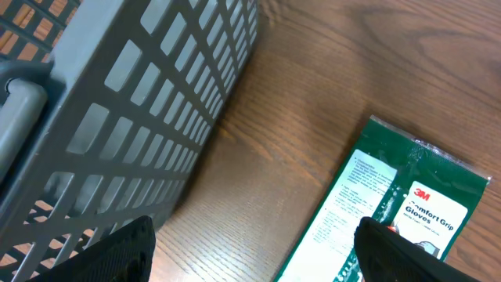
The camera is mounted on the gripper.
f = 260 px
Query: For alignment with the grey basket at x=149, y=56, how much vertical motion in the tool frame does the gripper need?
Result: 51 millimeters up
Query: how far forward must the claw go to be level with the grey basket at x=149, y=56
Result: Around 88 millimeters
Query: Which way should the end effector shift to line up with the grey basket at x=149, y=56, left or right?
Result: Left
